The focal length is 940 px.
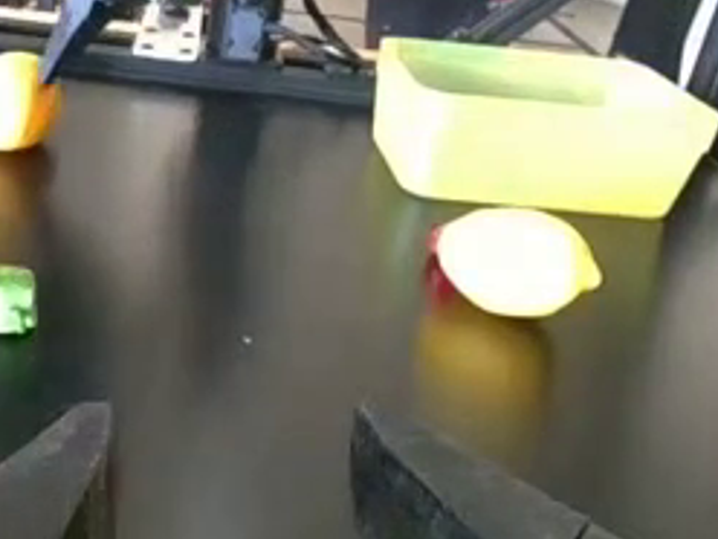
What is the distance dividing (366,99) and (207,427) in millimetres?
420

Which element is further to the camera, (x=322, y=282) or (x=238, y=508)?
(x=322, y=282)

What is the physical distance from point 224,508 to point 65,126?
35.0cm

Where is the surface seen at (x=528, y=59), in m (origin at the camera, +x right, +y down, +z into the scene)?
(0.110, -0.141, 0.674)

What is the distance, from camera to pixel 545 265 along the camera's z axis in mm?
438

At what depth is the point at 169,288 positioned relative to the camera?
16.53 inches

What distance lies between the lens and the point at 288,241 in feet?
1.59

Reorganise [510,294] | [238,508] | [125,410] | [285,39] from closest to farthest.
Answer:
[238,508] → [125,410] → [510,294] → [285,39]

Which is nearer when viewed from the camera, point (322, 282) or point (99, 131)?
point (322, 282)

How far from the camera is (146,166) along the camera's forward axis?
539mm

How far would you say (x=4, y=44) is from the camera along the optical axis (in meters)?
0.66

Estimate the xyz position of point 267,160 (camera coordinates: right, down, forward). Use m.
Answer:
(-0.057, -0.066, 0.578)

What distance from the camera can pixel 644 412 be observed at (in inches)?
16.13

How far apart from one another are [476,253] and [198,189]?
165mm

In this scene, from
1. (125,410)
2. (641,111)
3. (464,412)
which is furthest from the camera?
(641,111)

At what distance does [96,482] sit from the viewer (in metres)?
0.08

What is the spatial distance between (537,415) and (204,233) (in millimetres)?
186

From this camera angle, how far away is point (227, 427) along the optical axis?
339 mm

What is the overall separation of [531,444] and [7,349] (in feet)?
0.67

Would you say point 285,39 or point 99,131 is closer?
point 99,131

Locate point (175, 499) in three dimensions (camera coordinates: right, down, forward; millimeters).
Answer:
(-60, 75, 298)

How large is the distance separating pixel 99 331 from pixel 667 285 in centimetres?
30.3

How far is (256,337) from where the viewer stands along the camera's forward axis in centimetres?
39.7
